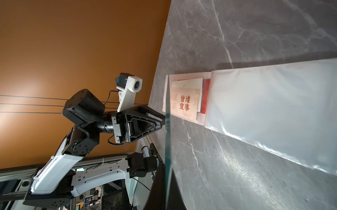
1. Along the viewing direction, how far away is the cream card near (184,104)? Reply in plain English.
The depth at the cream card near (184,104) is 39.8 cm.
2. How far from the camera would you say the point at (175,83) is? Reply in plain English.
The depth at the point at (175,83) is 44.3 cm.
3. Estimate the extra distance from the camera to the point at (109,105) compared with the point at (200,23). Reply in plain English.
Along the optical axis, the point at (109,105) is offset behind the point at (200,23) by 28.8 cm.
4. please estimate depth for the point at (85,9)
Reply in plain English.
From the viewpoint of this photo, the point at (85,9) is 49.1 cm away.
